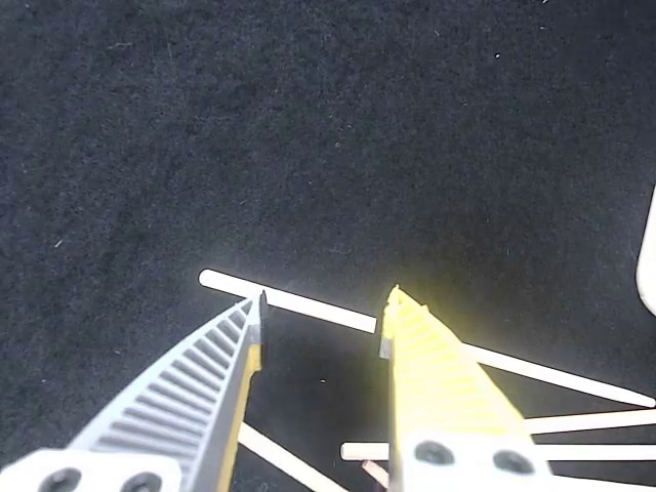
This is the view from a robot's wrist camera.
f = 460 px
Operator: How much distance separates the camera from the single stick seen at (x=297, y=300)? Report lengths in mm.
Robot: 169 millimetres.
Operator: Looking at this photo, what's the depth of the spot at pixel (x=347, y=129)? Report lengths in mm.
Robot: 182 millimetres.
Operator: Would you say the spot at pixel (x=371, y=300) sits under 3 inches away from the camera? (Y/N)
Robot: N.
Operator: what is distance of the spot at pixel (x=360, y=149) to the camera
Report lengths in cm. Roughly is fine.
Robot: 18 centimetres.
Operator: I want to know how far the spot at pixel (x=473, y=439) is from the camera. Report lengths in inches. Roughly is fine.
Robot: 3 inches.
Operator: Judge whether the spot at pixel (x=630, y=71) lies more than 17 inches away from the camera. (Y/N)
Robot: N.
